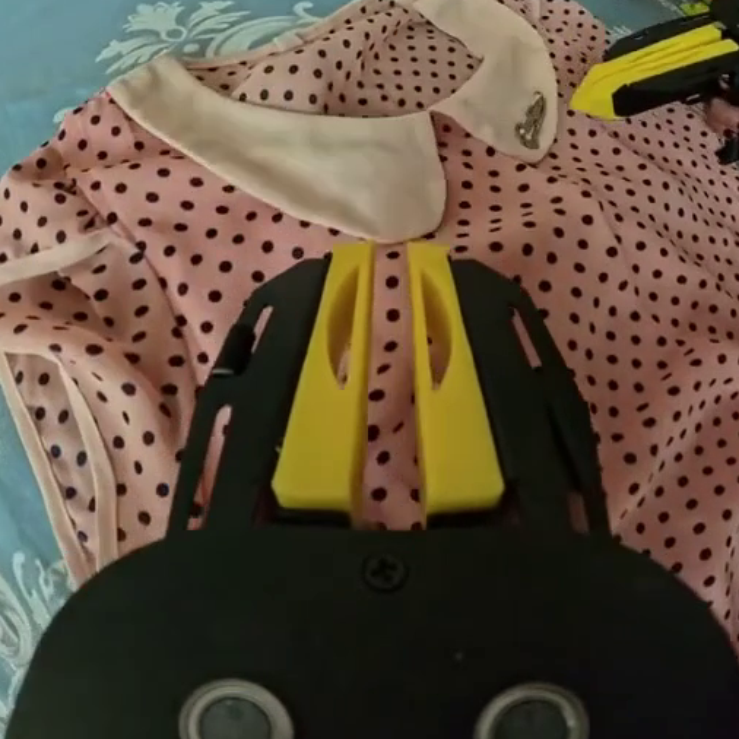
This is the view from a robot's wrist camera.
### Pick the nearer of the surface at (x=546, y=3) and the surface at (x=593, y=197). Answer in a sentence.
Pretty sure it's the surface at (x=593, y=197).

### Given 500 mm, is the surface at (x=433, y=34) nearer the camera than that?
yes

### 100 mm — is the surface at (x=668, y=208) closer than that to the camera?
no

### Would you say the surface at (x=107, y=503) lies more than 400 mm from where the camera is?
no

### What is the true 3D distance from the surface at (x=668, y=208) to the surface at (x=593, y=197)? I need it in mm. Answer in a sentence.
The distance is about 89 mm.

